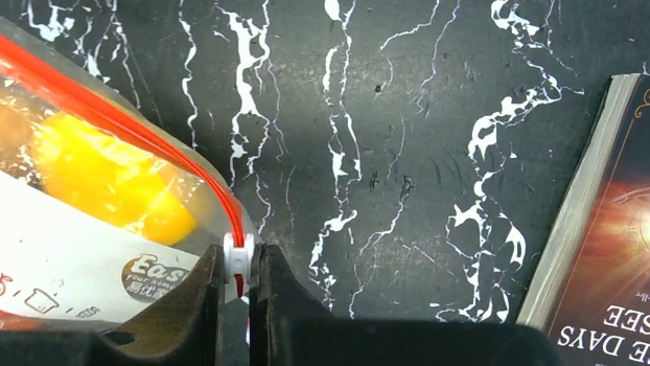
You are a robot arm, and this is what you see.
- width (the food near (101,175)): 2.8 centimetres
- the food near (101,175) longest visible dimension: 6.1 centimetres
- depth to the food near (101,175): 15.1 centimetres
